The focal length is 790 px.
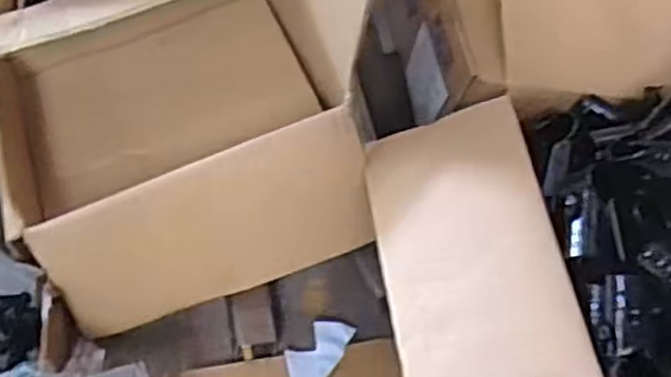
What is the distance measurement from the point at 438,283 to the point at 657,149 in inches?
7.31

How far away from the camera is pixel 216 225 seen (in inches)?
28.86

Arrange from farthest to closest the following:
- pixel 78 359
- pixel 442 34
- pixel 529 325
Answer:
pixel 442 34
pixel 78 359
pixel 529 325

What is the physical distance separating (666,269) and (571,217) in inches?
3.07

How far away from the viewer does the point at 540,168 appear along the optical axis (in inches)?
26.38

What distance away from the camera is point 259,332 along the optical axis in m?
0.743

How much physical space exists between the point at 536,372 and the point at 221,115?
45.1 cm

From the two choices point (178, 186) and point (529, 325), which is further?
point (178, 186)

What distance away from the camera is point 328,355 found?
77.0 cm

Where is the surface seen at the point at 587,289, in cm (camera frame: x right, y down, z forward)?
(17.9, 7.3, 59.8)

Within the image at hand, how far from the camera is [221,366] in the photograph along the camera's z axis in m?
0.742

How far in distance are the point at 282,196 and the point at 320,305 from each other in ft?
0.530

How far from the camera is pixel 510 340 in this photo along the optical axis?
0.589m

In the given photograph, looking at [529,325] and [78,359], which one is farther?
[78,359]

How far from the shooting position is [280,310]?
2.669 feet

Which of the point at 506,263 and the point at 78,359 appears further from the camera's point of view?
the point at 78,359

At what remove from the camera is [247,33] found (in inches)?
35.28

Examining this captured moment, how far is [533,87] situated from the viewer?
725 millimetres

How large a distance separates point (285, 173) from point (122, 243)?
163 millimetres

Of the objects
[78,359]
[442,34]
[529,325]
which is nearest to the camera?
[529,325]

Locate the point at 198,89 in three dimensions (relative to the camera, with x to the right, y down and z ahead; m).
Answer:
(-0.156, -0.113, 0.879)

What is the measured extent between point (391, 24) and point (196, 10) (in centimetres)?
23.5

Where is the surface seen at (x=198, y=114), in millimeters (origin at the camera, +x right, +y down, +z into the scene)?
(-154, -83, 868)
